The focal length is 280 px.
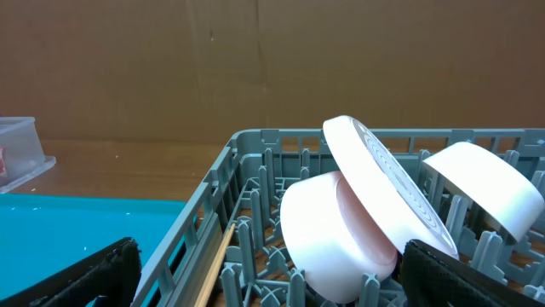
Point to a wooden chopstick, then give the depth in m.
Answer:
(219, 256), 0.306 m

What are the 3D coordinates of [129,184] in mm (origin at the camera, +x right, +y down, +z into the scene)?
(-266, 61, 519)

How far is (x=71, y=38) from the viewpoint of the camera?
638 mm

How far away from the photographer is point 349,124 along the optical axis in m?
0.251

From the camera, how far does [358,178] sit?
20.8 cm

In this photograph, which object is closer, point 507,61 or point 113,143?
point 507,61

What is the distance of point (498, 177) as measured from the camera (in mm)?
260

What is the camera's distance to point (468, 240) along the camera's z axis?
311 mm

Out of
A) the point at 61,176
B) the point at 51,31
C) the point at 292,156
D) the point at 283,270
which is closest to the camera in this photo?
the point at 283,270

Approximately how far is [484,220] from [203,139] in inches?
22.01

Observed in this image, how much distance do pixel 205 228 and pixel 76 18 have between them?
0.619 metres

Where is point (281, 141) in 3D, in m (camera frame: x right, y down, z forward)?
(0.018, -0.016, 0.441)

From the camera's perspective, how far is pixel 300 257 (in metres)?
0.219

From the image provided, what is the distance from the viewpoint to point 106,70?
2.143 feet

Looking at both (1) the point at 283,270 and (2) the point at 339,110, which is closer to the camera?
(1) the point at 283,270

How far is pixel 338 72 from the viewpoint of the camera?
0.561 m

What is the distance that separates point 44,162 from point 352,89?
0.689m

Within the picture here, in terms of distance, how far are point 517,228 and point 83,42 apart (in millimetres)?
833
